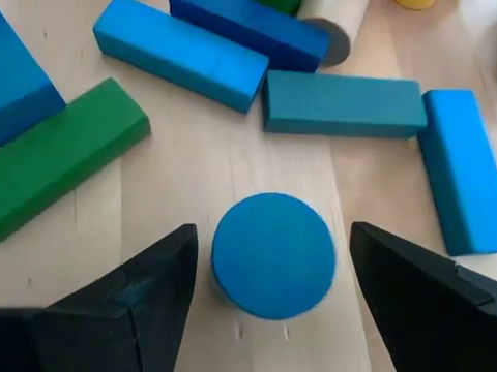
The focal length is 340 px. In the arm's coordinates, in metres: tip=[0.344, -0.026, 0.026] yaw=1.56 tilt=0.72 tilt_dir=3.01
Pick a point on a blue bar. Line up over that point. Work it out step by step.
Blue bar: pixel (146, 37)
Spot straight below the gripper: (270, 242)
Gap right in the picture ≈ -0.049 m
Gap up in the picture ≈ 0.087 m
Picture right, in the arm's axes = (cos(yaw), sin(yaw)) = (cos(1.56), sin(1.56)) = (0.011, 1.000)
Picture up, in the arm's axes = (-sin(yaw), cos(yaw)) = (-1.000, 0.011)
Move = gap right × picture right + gap up × picture up = -0.049 × (0.011, 1.000) + 0.087 × (-1.000, 0.011) = (-0.088, -0.048) m
Goal = tip + move = (0.344, -0.026) + (-0.088, -0.048) = (0.256, -0.074) m
Distance to move = √((-0.088)² + (-0.048)²) = 0.100 m
Lined up already (within 0.02 m)? 0.100 ≥ 0.02, so no
